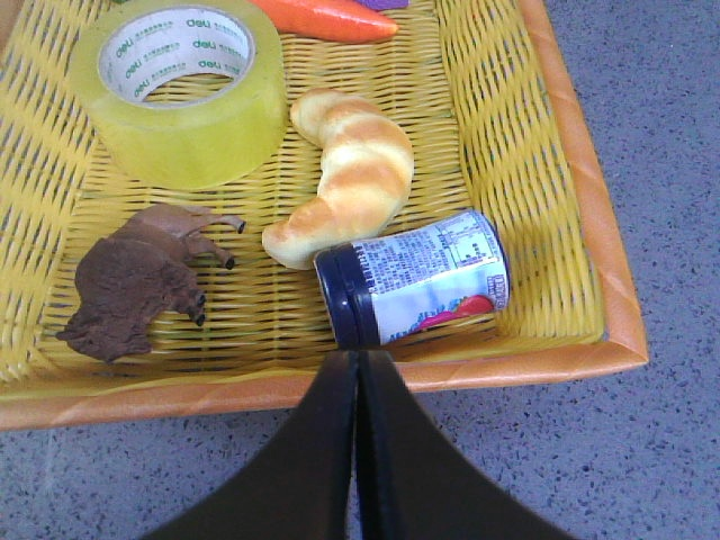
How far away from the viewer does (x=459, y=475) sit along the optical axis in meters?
0.071

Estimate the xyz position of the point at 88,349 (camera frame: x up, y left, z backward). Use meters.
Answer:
(-0.040, 0.116, -0.242)

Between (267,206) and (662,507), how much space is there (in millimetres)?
233

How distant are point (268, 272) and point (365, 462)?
194 millimetres

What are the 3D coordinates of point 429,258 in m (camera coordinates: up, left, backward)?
(0.000, -0.031, -0.236)

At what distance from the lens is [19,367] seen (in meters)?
0.246

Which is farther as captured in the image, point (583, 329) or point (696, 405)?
point (696, 405)

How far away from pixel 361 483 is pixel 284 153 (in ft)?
0.818

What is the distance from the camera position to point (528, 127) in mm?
273

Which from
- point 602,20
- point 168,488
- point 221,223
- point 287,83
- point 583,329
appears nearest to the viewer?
point 583,329

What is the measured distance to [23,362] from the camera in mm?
249

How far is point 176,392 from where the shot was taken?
0.186 m

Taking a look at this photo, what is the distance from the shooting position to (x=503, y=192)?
0.279 meters

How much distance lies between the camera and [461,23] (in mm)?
348

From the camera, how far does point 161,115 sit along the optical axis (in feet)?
0.887

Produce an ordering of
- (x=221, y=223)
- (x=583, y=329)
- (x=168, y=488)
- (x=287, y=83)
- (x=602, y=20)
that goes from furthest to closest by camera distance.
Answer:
(x=602, y=20)
(x=287, y=83)
(x=221, y=223)
(x=168, y=488)
(x=583, y=329)

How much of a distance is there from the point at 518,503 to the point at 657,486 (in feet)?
0.718

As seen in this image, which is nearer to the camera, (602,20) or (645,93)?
(645,93)

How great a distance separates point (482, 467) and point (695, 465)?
0.308 feet

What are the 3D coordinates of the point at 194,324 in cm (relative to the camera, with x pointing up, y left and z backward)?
(-3.2, 7.8, -26.6)

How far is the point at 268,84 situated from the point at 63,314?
15.2 cm

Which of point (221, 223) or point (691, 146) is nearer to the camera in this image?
point (221, 223)

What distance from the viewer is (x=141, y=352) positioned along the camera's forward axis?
0.249m
